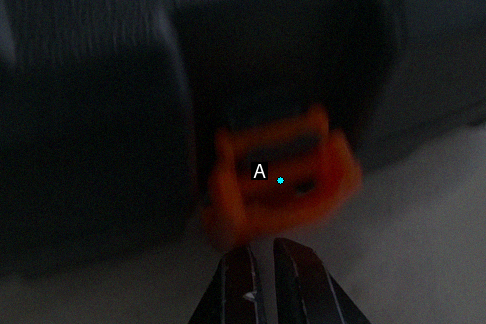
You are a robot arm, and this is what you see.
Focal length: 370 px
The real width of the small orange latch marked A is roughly 1.3 in.
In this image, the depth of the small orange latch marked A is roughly 3.2 in.
